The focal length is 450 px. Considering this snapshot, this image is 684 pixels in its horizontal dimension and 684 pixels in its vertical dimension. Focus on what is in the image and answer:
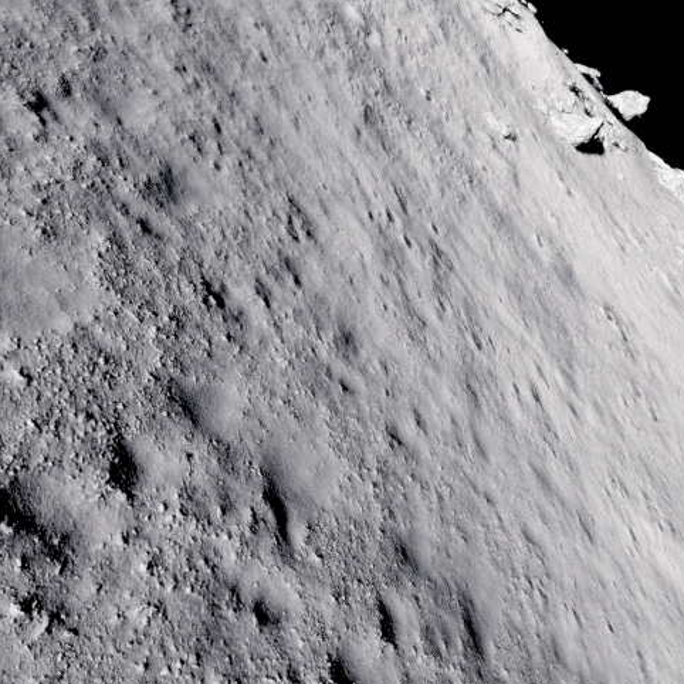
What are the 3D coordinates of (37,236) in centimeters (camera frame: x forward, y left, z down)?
(627, 381, -131)

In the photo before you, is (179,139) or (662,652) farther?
(662,652)

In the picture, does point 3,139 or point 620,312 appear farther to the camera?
point 620,312

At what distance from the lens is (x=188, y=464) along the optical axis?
5.75 m

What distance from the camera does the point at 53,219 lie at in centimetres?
656

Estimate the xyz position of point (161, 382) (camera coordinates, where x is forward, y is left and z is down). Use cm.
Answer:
(617, 233, 55)

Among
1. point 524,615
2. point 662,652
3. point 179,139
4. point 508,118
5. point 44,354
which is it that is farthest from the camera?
point 508,118

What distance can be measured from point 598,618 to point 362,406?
7.45 metres

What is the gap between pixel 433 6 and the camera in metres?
27.9

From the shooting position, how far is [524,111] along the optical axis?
2979 cm

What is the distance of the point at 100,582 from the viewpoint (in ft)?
14.8

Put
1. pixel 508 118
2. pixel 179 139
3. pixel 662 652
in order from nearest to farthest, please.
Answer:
pixel 179 139 → pixel 662 652 → pixel 508 118

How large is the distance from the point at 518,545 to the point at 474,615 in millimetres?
2381

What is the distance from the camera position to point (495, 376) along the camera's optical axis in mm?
12619

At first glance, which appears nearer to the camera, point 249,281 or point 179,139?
point 249,281

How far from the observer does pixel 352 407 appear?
827cm

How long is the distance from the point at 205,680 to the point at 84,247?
553 cm

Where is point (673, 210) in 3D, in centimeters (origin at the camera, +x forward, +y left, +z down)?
(3982, -3043, -1198)

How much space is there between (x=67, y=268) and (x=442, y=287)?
9859mm

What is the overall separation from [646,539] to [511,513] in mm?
6479

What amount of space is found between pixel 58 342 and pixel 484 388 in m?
9.57

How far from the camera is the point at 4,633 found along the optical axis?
3912mm

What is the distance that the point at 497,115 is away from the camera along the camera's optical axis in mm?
26455
